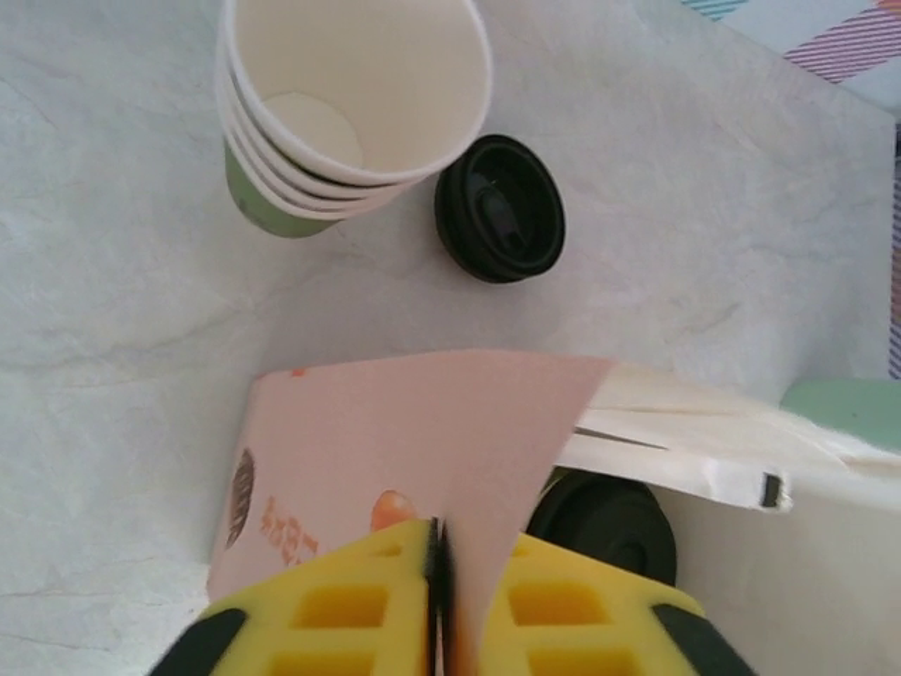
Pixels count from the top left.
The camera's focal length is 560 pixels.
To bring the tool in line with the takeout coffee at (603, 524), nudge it right.
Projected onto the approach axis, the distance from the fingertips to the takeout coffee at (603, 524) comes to 4.7 inches.
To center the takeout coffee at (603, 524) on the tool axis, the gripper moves 2.9 inches to the right and 4.4 inches down.
